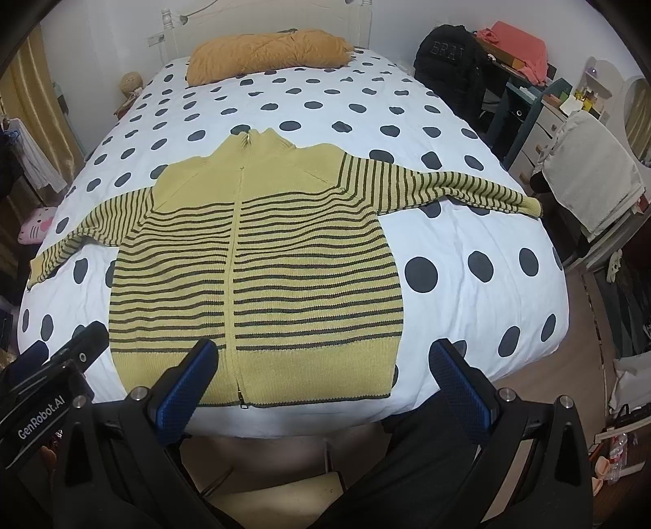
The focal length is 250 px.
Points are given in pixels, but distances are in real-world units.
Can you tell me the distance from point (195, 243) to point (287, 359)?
26.4 cm

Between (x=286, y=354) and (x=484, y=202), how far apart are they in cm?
52.7

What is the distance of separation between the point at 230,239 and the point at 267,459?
28.55 inches

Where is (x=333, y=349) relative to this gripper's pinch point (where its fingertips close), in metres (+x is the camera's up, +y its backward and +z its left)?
(-0.080, -0.220, -0.012)

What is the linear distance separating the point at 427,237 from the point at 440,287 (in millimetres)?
104

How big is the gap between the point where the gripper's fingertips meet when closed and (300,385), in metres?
0.26

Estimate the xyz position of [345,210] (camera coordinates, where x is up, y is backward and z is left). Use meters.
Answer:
(0.107, -0.454, -0.040)

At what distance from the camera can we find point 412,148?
589 mm

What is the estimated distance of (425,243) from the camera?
43.4 centimetres

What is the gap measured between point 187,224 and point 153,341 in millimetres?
234

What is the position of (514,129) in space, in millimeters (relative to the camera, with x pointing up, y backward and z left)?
(929, -1100, -1270)

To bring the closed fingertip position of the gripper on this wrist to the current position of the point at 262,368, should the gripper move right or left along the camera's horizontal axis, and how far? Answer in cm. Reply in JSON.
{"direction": "left", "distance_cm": 9.1}

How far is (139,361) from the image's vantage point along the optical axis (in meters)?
0.32

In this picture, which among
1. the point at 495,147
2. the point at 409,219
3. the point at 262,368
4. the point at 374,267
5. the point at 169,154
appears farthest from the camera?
the point at 495,147

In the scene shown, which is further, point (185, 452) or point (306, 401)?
point (185, 452)

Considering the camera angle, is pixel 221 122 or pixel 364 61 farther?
pixel 364 61

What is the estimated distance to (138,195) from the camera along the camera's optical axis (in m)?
0.48

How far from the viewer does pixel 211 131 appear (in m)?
0.63

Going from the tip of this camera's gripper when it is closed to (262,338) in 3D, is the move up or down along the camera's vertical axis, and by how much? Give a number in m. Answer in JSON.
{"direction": "down", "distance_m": 0.064}

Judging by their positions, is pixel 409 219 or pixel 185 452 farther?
pixel 185 452

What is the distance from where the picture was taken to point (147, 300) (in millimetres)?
360

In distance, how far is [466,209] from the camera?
486mm

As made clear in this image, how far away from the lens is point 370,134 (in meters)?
0.62

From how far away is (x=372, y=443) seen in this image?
0.68 m

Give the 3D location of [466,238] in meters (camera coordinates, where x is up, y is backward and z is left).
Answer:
(0.062, -0.445, -0.286)

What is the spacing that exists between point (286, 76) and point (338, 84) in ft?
0.86

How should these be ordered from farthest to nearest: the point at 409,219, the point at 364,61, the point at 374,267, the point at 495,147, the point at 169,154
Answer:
the point at 495,147, the point at 364,61, the point at 169,154, the point at 409,219, the point at 374,267
